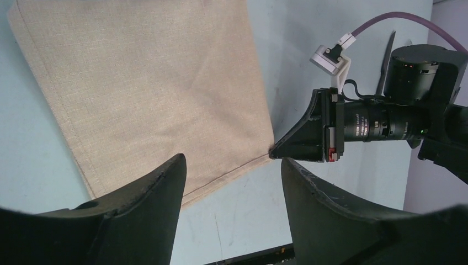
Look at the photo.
Operator: What distance is the cloth located at column 145, row 67 from the robot's fingertips?
Robot: 17.9 cm
